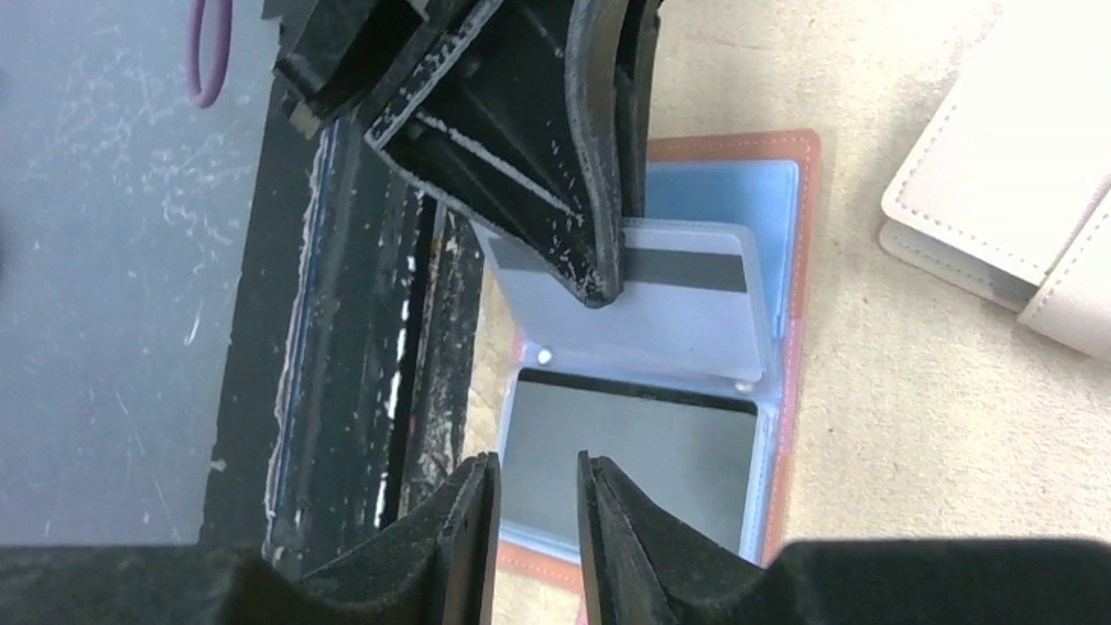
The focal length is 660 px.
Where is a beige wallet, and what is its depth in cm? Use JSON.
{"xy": [1034, 190], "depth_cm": 15.6}
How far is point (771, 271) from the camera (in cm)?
20.2
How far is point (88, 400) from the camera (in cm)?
39.0
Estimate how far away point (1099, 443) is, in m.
0.166
